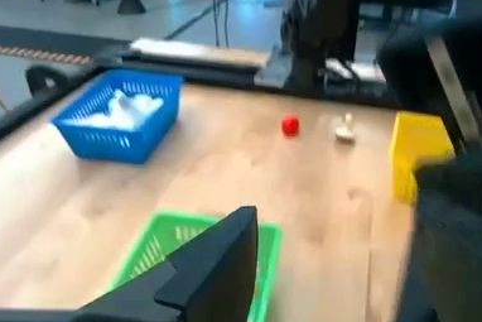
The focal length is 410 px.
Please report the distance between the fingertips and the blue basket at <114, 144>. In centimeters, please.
Straight-line range from the fingertips to the blue basket at <114, 144>: 44.0 cm.

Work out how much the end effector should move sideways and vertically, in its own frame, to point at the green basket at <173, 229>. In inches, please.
To center the green basket at <173, 229> on the tool axis, the gripper moves 4.7 in left and 4.9 in down.

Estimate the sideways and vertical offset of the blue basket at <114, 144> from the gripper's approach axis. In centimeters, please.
The alignment correction needed for the blue basket at <114, 144> in the gripper frame is 23.0 cm left and 9.3 cm down.

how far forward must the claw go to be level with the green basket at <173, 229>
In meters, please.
In the pointing direction, the distance still to close between the jaws and the green basket at <173, 229> is 0.217 m.

